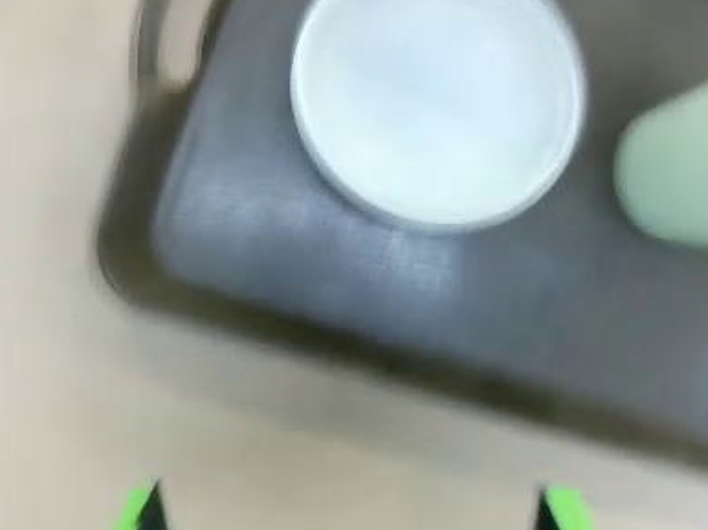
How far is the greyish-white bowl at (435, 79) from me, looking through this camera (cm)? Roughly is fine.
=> ~29 centimetres.
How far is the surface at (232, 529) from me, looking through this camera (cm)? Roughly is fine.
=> ~30 centimetres.
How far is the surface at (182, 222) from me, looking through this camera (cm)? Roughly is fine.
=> ~29 centimetres.
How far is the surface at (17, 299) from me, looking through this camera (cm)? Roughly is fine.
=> ~29 centimetres.
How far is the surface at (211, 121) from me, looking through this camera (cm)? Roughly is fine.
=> ~29 centimetres.
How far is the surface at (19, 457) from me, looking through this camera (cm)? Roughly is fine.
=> ~29 centimetres.
